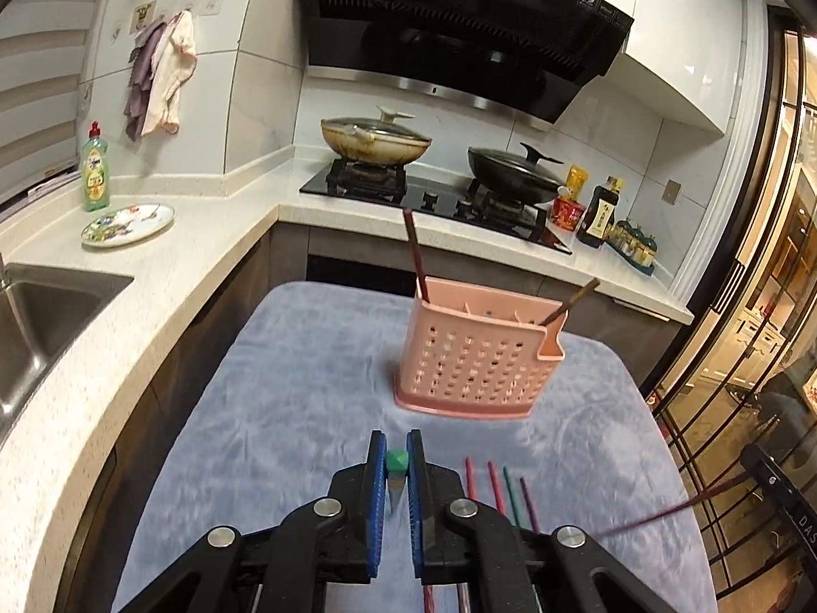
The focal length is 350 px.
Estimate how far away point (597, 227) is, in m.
1.00
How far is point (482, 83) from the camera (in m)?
0.88
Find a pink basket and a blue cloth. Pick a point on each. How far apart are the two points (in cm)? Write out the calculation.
Pink basket: pixel (477, 356), depth ≈ 35.7 cm
Blue cloth: pixel (292, 404), depth ≈ 38.1 cm
Offset in the image plane ≈ 21.1 cm
Depth offset = 38.1 − 35.7 = 2.4 cm
Straight-line distance = √(offset in the image plane² + depth offset²) = √(21.1² + 2.4²) = 21.2 cm
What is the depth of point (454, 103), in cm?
100.2
